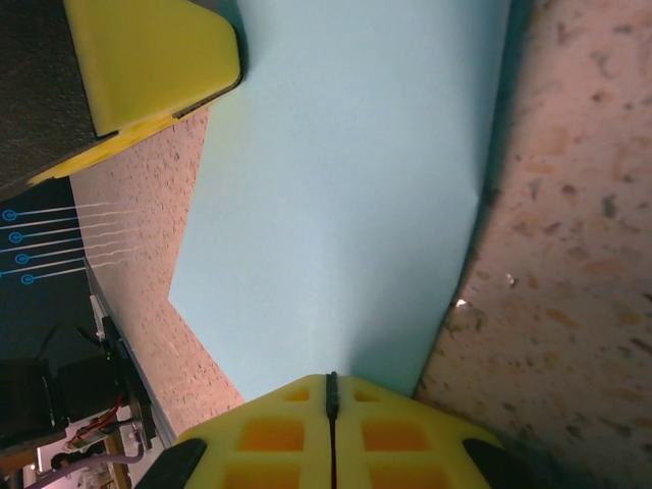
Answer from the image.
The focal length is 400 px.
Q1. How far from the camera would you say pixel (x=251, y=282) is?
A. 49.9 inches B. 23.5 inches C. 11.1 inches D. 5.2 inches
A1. D

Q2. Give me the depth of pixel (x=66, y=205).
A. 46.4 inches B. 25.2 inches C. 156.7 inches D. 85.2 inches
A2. B

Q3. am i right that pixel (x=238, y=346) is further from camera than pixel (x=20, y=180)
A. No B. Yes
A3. B

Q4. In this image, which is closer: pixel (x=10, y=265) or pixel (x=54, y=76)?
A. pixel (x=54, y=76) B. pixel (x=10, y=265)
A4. A

